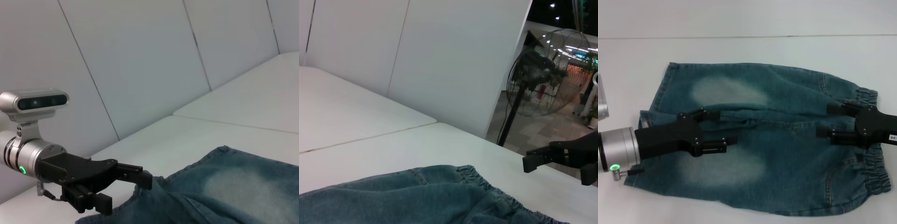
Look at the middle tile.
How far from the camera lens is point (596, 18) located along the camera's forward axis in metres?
3.518

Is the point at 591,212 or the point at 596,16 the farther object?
the point at 596,16

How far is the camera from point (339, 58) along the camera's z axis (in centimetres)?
104.0

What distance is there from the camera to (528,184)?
0.587m

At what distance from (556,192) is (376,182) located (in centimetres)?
37.9

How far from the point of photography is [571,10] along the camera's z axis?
3608 millimetres

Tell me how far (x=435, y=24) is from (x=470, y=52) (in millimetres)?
145

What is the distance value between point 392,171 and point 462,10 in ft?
1.832

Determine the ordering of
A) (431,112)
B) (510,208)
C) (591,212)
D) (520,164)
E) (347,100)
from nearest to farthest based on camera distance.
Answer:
1. (510,208)
2. (591,212)
3. (520,164)
4. (347,100)
5. (431,112)

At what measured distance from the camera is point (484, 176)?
1.844 ft

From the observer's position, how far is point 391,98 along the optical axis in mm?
971

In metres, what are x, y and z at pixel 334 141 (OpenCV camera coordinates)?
(-0.205, 0.051, 0.530)

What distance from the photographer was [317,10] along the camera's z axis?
1045 mm

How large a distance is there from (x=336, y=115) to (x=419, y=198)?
14.65 inches

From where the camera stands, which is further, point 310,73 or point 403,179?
point 310,73

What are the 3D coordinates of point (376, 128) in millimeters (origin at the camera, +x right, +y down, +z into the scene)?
(-158, 35, 651)

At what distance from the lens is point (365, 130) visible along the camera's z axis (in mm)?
627

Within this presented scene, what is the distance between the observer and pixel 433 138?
27.21 inches

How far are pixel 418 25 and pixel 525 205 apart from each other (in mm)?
639

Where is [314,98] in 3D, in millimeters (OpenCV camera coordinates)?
(-338, -39, 739)

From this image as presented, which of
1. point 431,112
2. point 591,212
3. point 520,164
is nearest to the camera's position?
point 591,212

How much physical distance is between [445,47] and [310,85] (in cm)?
41.6

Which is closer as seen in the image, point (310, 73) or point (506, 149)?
point (506, 149)
